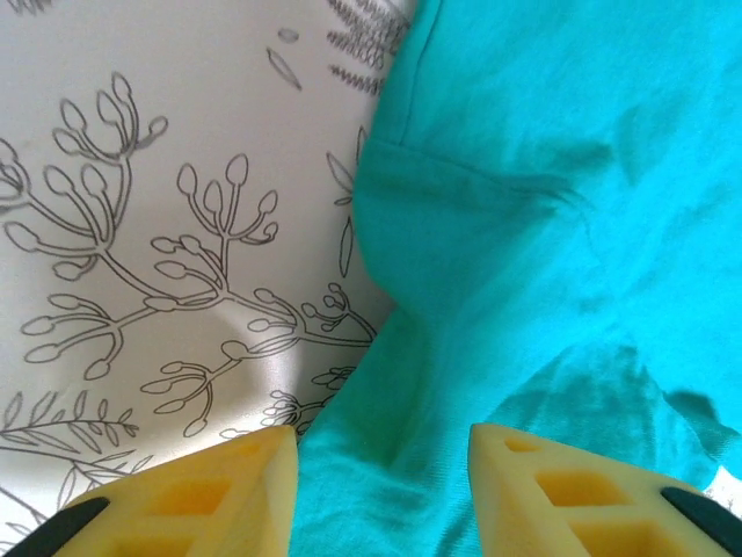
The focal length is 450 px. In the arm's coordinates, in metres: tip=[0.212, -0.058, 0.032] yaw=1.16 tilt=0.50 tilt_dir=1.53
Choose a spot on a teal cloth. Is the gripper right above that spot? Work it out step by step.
Teal cloth: at (550, 180)
Going straight down, the gripper lands at: (368, 426)
Offset right in the picture: about 0.052 m
Offset up in the picture: about 0.051 m
Picture right, in the arm's axes = (cos(yaw), sin(yaw)) = (cos(1.16), sin(1.16)) = (0.399, 0.917)
Picture up, in the arm's axes = (-sin(yaw), cos(yaw)) = (-0.917, 0.399)
Move = offset right * picture right + offset up * picture up = 0.052 * (0.399, 0.917) + 0.051 * (-0.917, 0.399) = (-0.026, 0.068) m
Target = tip + move = (0.212, -0.058) + (-0.026, 0.068) = (0.186, 0.010) m
Length of the move = sqrt((-0.026)^2 + 0.068^2) = 0.073 m
Lined up (within 0.02 m)? 0.073 >= 0.02, so no
